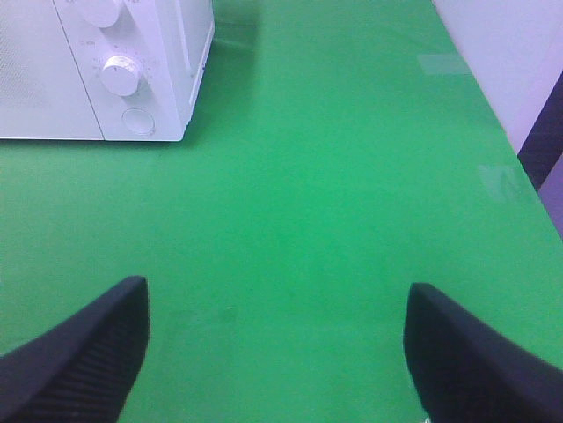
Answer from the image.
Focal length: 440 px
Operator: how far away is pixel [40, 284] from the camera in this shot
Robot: approximately 0.404 meters
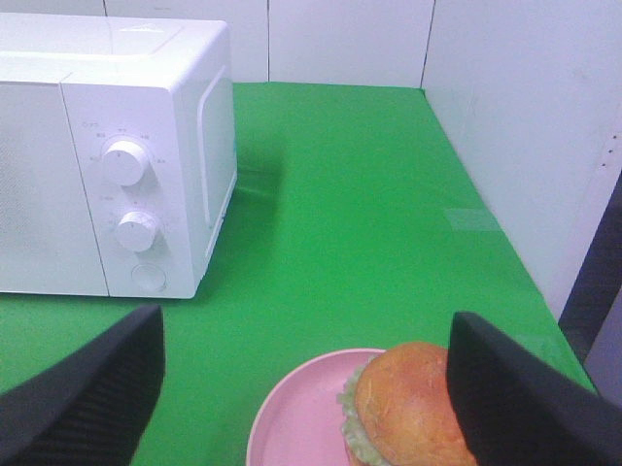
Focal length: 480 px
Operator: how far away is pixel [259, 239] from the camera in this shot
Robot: approximately 0.648 meters
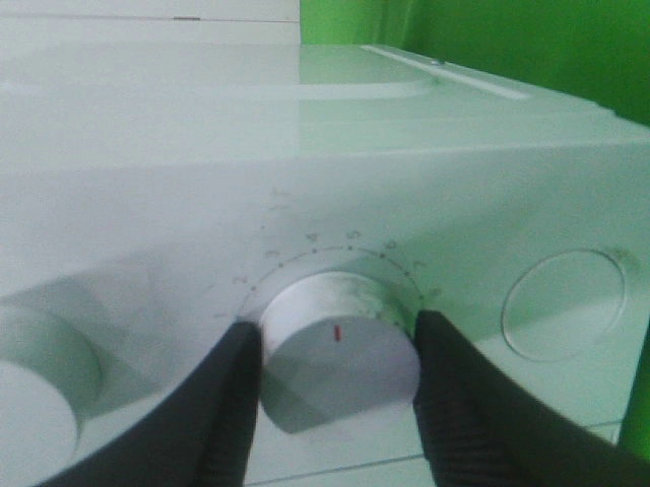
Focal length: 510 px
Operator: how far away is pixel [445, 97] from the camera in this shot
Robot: approximately 0.175 meters
